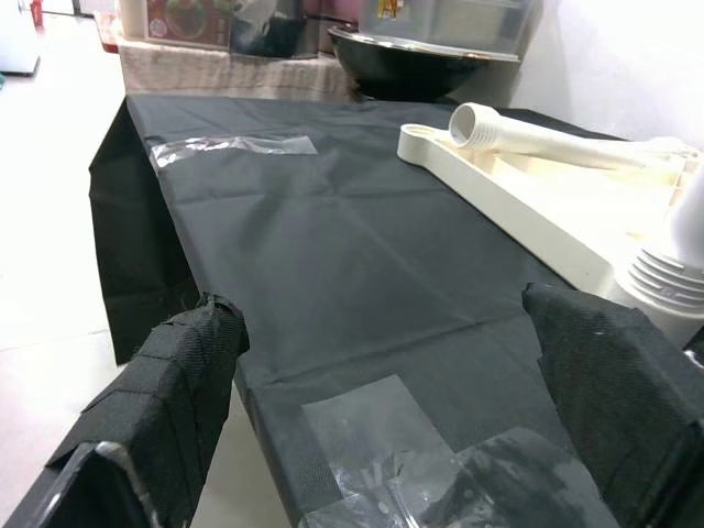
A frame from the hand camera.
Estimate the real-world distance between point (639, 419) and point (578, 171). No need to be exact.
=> roughly 20 inches
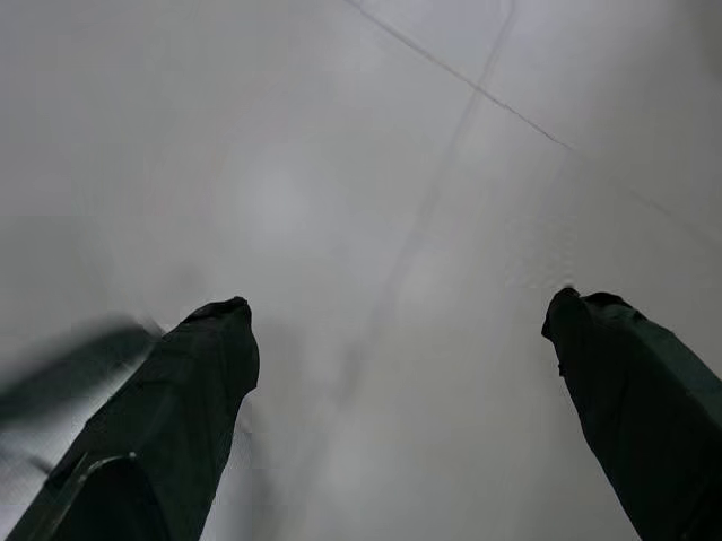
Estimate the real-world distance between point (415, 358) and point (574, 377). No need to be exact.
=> roughly 14 inches
